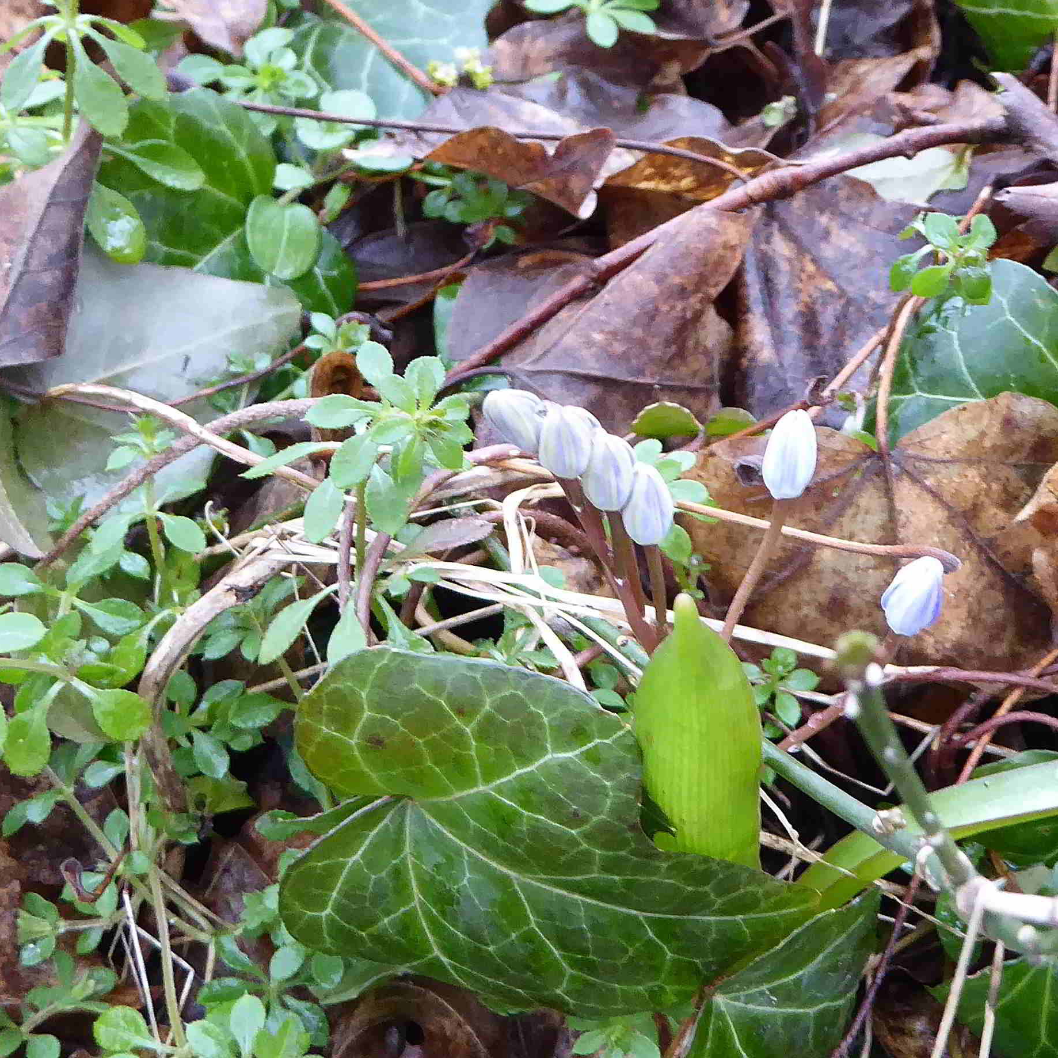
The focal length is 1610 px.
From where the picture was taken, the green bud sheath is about 16.1 cm away.
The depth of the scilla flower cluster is 16.2 cm.
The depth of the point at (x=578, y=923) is 17.2 cm.
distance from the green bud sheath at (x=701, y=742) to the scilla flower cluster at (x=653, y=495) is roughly 2.5 cm
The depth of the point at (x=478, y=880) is 17.3 cm.
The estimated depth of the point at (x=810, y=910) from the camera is 17.4 cm.
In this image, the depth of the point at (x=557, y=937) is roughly 17.3 cm.
